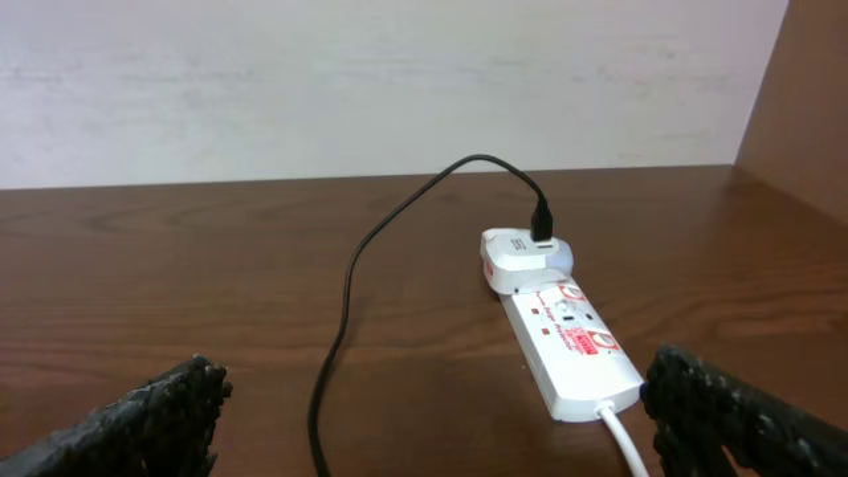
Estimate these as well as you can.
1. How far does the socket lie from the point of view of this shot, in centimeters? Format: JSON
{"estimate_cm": 30.3}
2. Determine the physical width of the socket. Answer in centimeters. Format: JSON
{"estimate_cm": 6.4}
